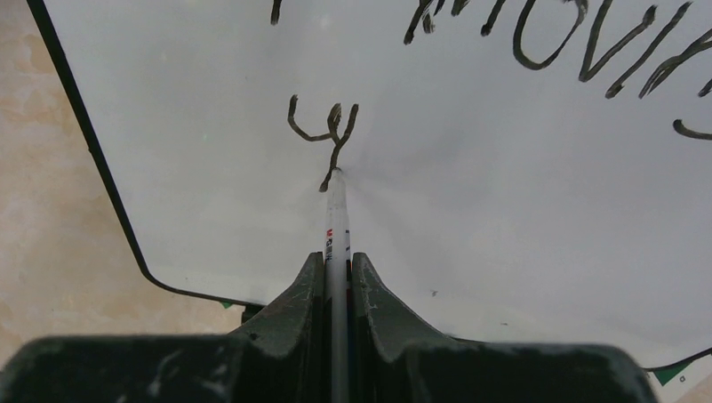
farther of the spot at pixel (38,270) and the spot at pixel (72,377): the spot at pixel (38,270)
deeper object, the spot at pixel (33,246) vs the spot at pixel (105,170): the spot at pixel (33,246)
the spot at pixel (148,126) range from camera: 175 mm
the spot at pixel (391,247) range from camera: 224 mm
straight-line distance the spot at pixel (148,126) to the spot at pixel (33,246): 216 mm
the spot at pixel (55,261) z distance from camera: 301 mm
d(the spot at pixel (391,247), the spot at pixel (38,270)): 286 mm
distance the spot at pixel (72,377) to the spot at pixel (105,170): 201 mm
